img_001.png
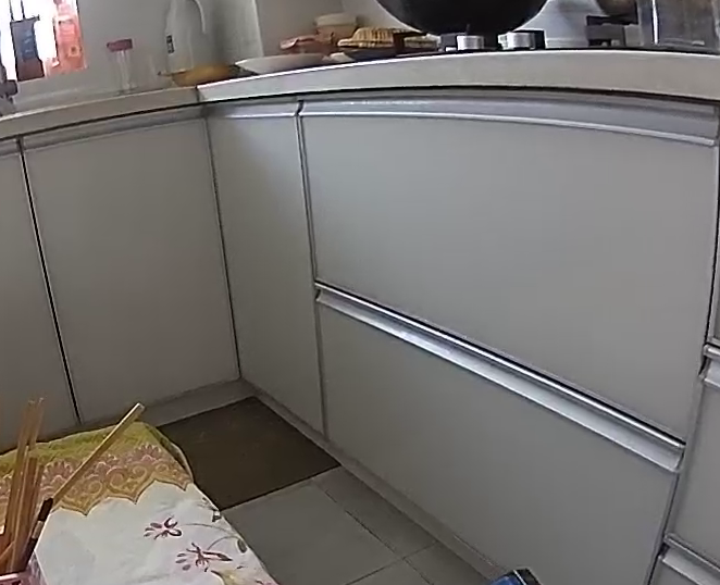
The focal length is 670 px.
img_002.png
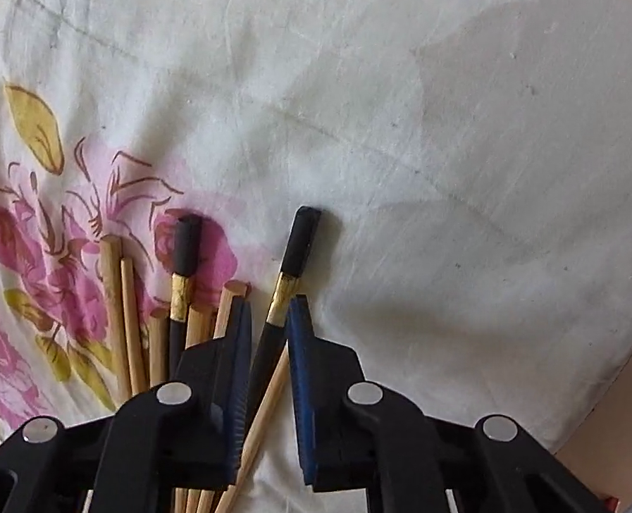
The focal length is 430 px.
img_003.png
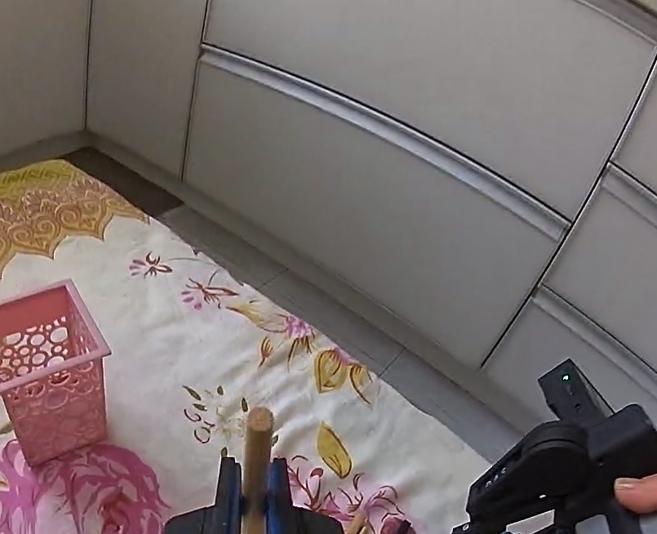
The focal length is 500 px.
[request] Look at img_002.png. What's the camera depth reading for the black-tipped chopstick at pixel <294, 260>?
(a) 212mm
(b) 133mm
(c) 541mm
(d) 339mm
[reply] b
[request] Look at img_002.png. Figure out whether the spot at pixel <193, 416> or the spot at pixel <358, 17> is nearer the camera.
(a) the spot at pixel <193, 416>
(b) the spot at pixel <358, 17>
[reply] a
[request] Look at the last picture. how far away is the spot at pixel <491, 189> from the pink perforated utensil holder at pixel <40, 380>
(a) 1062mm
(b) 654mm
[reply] b
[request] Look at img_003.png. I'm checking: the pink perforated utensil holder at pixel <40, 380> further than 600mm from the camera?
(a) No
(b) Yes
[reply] a
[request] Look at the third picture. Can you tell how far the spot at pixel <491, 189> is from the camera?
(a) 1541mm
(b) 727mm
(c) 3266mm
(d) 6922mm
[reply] b
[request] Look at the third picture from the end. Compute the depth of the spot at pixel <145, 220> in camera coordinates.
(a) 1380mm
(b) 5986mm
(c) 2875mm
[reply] a
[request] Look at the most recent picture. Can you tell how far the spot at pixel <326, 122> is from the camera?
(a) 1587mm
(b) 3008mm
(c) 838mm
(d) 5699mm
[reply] c
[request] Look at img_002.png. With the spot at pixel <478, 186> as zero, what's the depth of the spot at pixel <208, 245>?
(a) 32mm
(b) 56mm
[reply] a
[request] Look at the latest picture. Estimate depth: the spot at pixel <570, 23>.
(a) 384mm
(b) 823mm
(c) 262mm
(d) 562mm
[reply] d
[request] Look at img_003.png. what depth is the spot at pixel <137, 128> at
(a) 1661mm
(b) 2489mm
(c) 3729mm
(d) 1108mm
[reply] d
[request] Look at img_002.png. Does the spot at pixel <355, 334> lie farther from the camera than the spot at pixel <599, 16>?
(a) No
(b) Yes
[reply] b
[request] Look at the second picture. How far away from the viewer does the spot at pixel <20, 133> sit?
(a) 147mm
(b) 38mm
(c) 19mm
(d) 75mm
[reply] a
